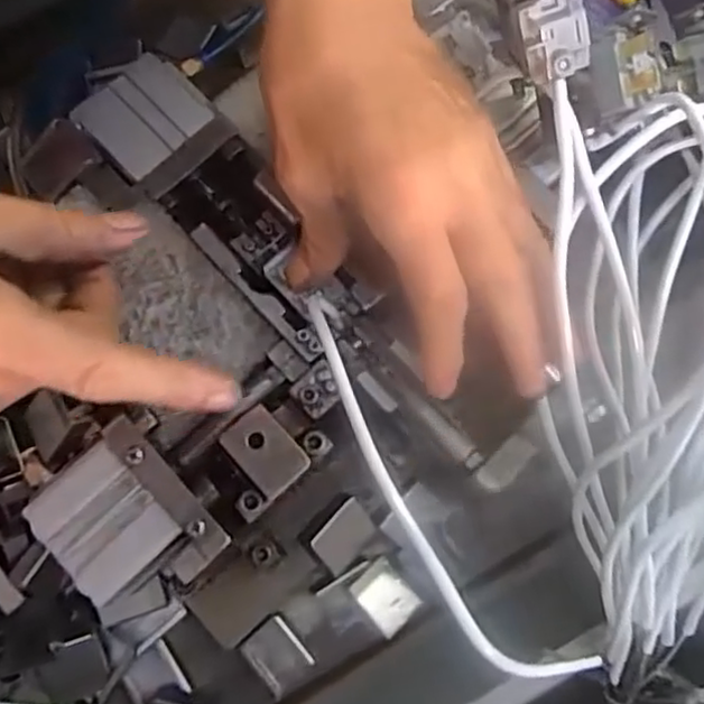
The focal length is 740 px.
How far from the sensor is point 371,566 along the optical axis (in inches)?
14.92

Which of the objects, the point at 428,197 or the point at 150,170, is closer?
the point at 428,197

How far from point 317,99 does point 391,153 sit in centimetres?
3.3

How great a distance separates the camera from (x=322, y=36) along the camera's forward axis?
0.249 metres

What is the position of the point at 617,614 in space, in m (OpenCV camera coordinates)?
(0.119, 0.116, 0.334)

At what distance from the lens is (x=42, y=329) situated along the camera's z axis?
22.2 centimetres

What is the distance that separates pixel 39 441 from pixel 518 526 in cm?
22.8

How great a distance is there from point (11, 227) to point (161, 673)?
0.249m

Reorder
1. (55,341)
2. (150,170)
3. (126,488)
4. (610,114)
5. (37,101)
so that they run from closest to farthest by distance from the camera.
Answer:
1. (55,341)
2. (610,114)
3. (126,488)
4. (150,170)
5. (37,101)

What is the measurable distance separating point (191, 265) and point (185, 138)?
6.8cm

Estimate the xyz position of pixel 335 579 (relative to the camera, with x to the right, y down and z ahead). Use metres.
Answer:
(-0.008, 0.110, 0.374)

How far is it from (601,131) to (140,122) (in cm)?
21.5

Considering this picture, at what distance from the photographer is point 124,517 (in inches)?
12.17

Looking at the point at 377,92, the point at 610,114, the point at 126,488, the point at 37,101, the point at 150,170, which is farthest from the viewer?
the point at 37,101

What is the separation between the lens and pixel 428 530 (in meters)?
0.381

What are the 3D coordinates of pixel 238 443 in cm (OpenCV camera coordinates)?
(-4.6, 3.6, 30.5)

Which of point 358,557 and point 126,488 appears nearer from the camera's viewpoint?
point 126,488

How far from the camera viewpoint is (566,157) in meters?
0.256

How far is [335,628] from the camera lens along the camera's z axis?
38.7 cm

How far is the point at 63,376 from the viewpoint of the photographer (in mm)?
222

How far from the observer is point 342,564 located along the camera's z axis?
384 mm

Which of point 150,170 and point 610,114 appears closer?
point 610,114

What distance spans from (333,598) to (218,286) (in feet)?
0.566
